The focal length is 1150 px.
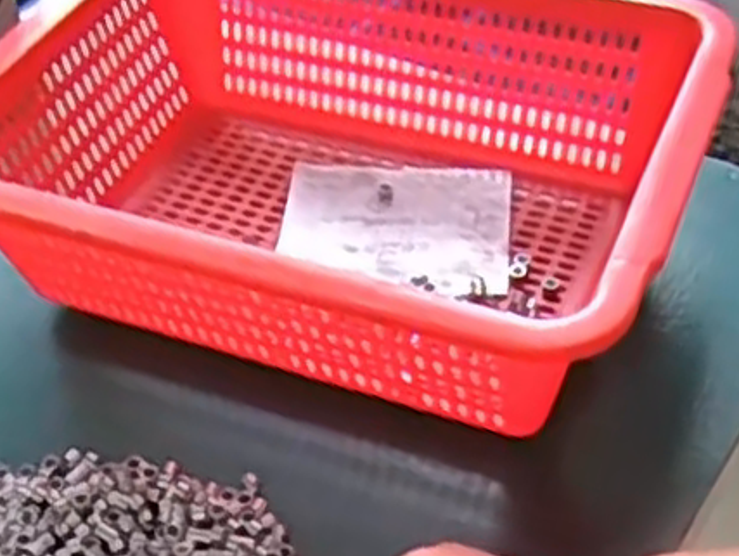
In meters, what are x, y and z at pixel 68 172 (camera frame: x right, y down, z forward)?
(-0.153, -0.054, 0.591)

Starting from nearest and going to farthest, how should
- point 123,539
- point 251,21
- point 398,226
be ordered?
1. point 123,539
2. point 398,226
3. point 251,21

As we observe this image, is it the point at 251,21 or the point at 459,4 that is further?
the point at 251,21

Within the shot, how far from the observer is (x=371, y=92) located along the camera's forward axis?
606mm

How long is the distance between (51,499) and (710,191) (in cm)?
34.2

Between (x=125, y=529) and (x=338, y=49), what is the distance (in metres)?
0.282

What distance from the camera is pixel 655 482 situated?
1.454 ft

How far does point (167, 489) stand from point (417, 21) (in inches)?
10.41

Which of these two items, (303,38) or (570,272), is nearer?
(570,272)

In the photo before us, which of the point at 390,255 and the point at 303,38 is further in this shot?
the point at 303,38

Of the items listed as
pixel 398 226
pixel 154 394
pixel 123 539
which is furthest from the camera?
pixel 398 226

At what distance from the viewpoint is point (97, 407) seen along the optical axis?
1.664 feet

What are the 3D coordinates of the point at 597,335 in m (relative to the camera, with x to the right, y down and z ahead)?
(0.074, 0.018, 0.371)

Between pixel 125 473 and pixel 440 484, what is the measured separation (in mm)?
125

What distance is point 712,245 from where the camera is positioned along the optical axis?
544mm

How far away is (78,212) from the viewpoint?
0.433 m

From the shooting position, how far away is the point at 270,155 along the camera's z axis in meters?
0.608

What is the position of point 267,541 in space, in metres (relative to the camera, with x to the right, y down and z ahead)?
(-0.038, 0.098, 0.428)

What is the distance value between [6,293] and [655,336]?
299mm

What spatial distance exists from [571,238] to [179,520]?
23.0 cm

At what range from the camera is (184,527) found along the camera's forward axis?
17.19 inches

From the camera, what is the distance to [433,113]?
1.953ft

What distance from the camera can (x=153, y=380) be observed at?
506 millimetres
